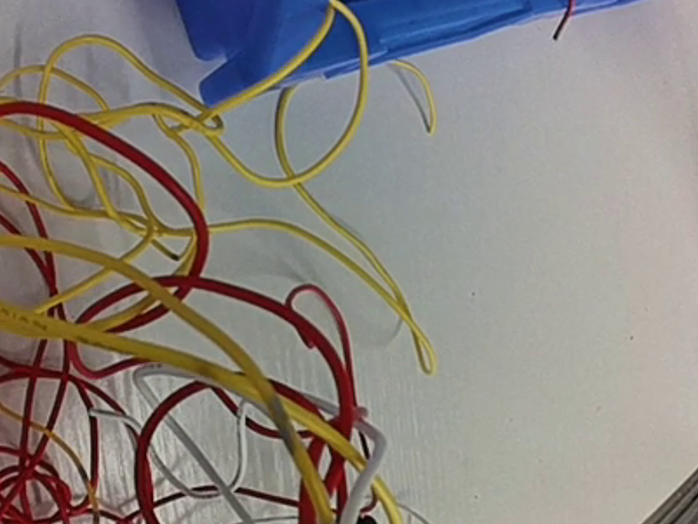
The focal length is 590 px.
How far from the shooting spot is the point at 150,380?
0.167 meters

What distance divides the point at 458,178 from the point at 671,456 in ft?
0.988

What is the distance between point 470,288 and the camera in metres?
0.248

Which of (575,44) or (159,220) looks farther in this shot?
(575,44)

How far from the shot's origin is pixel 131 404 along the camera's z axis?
16.4cm

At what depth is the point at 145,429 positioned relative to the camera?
161 mm

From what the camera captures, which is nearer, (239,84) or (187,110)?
(239,84)

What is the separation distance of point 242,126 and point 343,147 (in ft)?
0.119

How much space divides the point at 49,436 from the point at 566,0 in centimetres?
22.6

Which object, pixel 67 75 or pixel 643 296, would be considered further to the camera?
pixel 643 296

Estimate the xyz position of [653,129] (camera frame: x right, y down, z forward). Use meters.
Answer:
(0.207, -0.088, 0.360)

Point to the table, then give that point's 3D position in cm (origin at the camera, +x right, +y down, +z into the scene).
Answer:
[597, 286], at (13.8, 1.4, 30.9)

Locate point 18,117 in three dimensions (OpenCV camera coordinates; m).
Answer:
(-0.092, -0.040, 0.144)

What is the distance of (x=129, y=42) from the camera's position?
0.535 ft

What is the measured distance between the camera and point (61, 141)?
0.497 feet

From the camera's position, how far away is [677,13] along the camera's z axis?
0.407 metres

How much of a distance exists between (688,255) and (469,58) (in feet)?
0.854

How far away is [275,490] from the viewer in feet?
0.628
